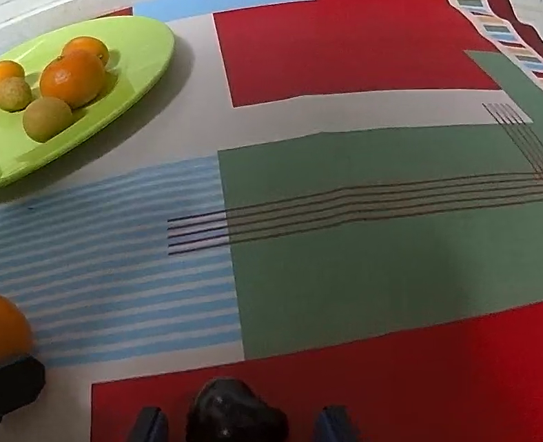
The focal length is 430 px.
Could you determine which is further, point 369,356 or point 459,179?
point 459,179

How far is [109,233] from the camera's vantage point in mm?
175

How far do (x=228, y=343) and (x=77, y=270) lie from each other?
0.244 feet

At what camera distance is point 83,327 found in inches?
5.71

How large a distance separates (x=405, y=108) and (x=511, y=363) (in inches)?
5.81

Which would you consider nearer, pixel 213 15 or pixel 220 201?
pixel 220 201

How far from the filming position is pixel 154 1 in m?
0.331

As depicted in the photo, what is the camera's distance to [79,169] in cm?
20.8

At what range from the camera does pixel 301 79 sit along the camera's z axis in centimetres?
24.7

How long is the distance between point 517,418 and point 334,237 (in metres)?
0.096

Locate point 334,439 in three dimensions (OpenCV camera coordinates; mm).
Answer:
(15, 50, 88)

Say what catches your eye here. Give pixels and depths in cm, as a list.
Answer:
- dark purple fruit [236, 425]: 9.8 cm
- colourful cloth [373, 214]: 17.3 cm

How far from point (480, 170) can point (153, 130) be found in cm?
17.0

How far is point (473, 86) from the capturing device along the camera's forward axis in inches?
9.58

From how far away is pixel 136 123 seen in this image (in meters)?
0.230

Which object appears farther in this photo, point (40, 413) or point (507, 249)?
point (507, 249)

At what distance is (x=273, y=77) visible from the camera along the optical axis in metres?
0.250

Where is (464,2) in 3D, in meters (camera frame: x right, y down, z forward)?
(0.180, -0.213, 0.333)
